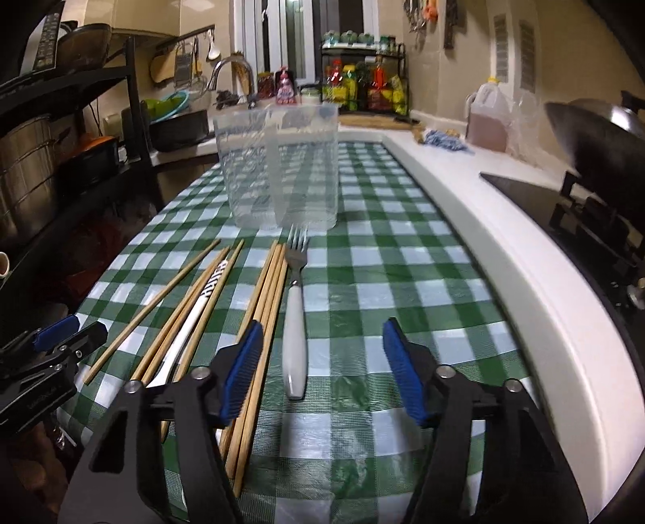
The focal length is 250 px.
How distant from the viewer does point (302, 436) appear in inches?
4.98

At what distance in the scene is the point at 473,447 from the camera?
10.4cm

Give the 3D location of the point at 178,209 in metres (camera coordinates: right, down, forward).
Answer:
(-0.262, -0.099, 0.389)

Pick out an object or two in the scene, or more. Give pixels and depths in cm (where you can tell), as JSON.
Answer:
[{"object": "clear plastic utensil holder", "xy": [278, 165]}, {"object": "white-handled steel fork", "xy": [295, 318], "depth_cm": 19.6}]

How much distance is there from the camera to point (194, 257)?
27.3 cm

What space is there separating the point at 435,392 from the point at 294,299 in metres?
0.161

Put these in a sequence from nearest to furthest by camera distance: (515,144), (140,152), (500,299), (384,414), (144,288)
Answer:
(384,414) < (500,299) < (144,288) < (515,144) < (140,152)

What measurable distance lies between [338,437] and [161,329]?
0.178m

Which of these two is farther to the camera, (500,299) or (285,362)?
(500,299)

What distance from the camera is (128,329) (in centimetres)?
18.1

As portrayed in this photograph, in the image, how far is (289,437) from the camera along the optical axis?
0.411 feet

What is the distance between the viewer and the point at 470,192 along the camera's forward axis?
279mm

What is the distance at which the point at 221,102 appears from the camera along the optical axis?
90.0cm

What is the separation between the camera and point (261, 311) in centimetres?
20.4

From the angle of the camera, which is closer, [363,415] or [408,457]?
[408,457]

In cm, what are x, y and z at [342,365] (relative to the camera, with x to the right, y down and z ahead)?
(1.4, 7.3, 16.6)

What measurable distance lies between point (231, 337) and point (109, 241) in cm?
75.8

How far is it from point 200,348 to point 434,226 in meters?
0.309
